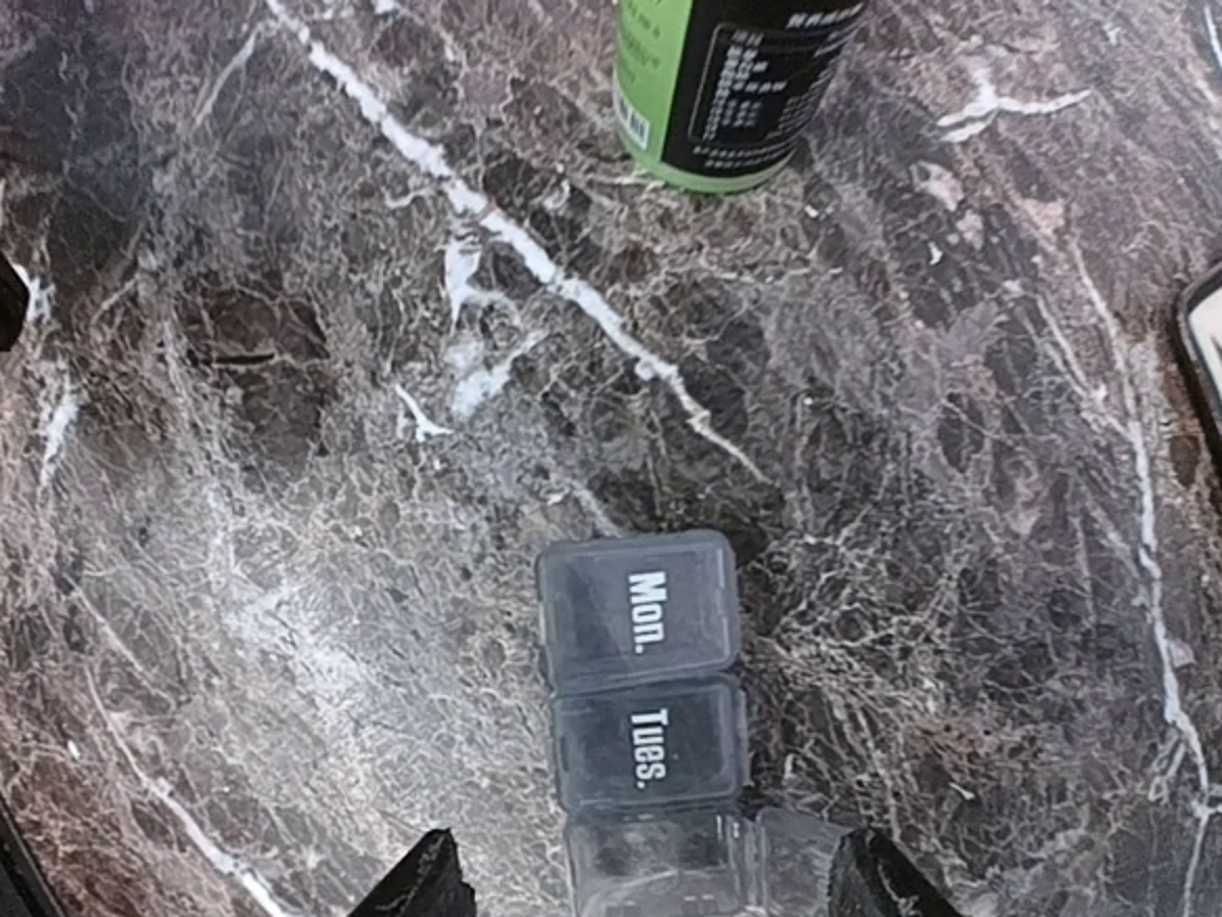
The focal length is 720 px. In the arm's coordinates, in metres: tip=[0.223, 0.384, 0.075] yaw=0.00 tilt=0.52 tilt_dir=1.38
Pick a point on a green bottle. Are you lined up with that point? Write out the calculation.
Green bottle: at (718, 78)
Where the gripper would land: (629, 776)
Gap right in the image ≈ 0.015 m
Gap up in the image ≈ 0.133 m
Image right, in the arm's axes = (cos(yaw), sin(yaw)) = (cos(0.00), sin(0.00)) = (1.000, 0.000)
Image up, in the arm's axes = (-sin(yaw), cos(yaw)) = (0.000, 1.000)
Move = gap right × image right + gap up × image up = 0.015 × (1.000, 0.000) + 0.133 × (0.000, 1.000) = (0.015, 0.133) m
New position = tip + move = (0.223, 0.384) + (0.015, 0.133) = (0.238, 0.517) m
Distance to move = √(0.015² + 0.133²) = 0.134 m
Lined up (within 0.02 m)? 0.134 ≥ 0.02, so no
